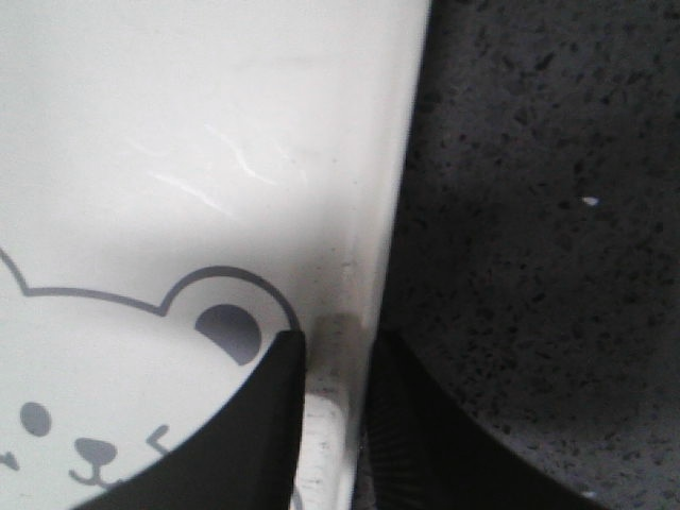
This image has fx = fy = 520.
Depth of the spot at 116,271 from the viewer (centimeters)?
12.4

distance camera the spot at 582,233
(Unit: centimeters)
10.9

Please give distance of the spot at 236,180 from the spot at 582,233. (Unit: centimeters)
7.3

